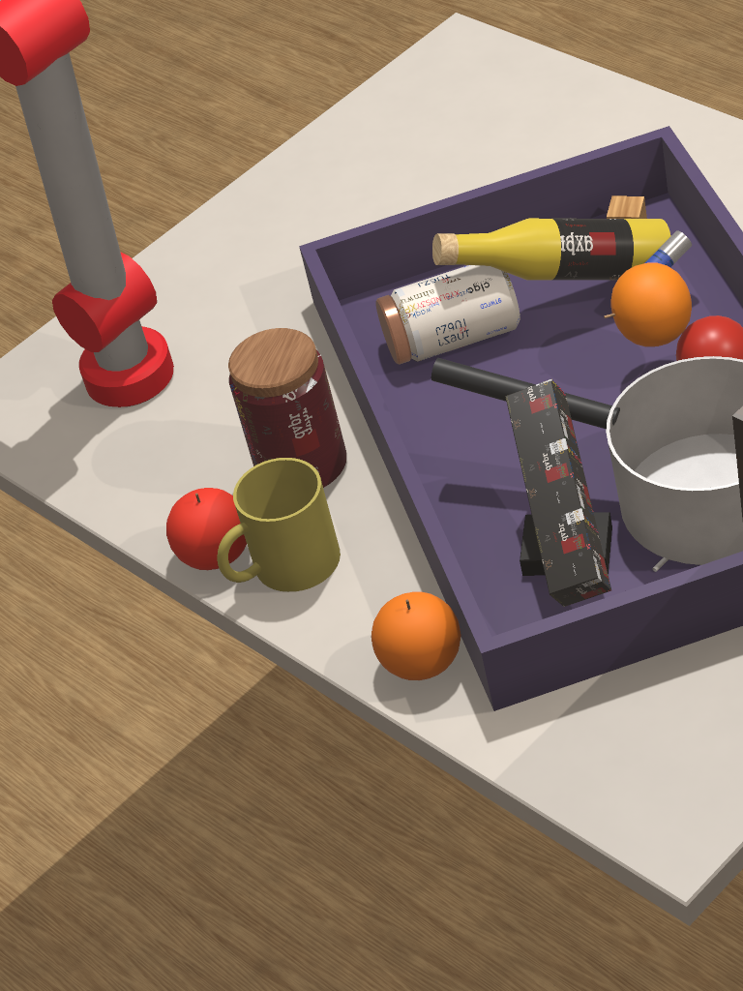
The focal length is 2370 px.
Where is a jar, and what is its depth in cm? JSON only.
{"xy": [286, 402], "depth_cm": 215.1}
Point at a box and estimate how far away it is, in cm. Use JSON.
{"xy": [557, 494], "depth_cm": 203.8}
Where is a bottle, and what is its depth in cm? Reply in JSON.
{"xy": [557, 248], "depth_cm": 227.7}
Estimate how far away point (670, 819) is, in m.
1.90
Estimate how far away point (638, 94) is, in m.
2.60
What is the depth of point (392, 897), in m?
2.88
